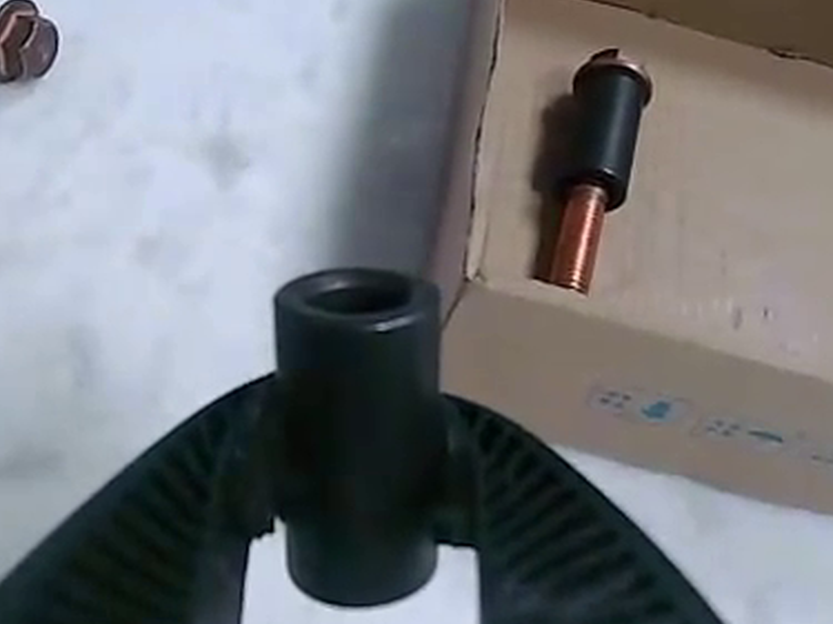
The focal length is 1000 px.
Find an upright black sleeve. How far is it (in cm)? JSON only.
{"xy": [352, 363], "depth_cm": 11.4}
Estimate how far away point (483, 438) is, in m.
0.123
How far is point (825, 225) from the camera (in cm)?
25.7
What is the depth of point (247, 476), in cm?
11.2
